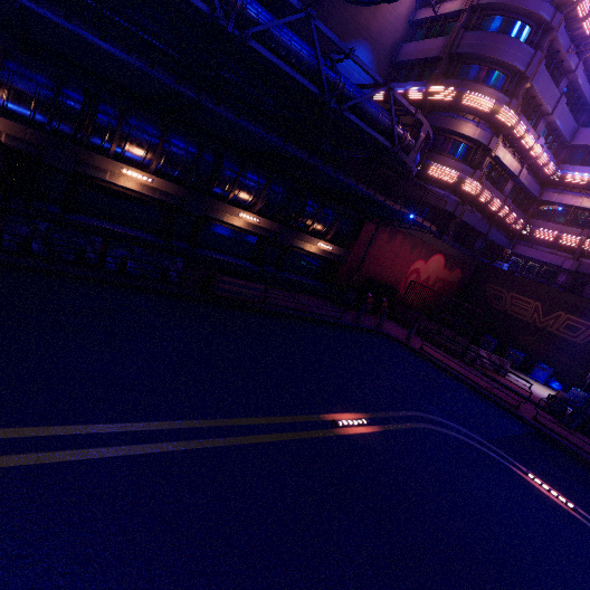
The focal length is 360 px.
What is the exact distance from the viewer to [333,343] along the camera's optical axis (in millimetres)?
14157

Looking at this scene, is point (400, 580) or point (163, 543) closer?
point (163, 543)

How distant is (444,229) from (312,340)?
1737 cm

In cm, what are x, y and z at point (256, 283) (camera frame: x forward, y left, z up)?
(1379, 154, 46)

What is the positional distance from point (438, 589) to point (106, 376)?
613cm

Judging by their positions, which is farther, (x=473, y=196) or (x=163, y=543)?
(x=473, y=196)

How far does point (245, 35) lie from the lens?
1168 centimetres

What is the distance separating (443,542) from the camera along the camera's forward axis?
20.1 ft

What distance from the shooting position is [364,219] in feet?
67.3

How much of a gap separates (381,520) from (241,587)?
285 centimetres

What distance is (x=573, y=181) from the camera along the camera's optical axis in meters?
29.5

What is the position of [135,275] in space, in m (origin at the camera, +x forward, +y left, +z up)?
(11.45, 5.28, 0.64)

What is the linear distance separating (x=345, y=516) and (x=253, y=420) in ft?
7.57

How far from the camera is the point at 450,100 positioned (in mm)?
23896

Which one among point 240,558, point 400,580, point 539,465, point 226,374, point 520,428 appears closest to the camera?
point 240,558

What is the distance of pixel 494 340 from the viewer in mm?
26374

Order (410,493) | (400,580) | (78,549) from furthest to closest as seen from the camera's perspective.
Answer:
1. (410,493)
2. (400,580)
3. (78,549)

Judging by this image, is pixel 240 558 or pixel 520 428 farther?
pixel 520 428

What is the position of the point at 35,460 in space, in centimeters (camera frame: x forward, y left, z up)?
(423, 321, -205)

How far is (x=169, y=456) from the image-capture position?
5238 millimetres

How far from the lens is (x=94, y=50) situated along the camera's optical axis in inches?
331

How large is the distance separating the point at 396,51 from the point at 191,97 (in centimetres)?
2542

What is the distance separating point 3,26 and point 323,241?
1468 cm
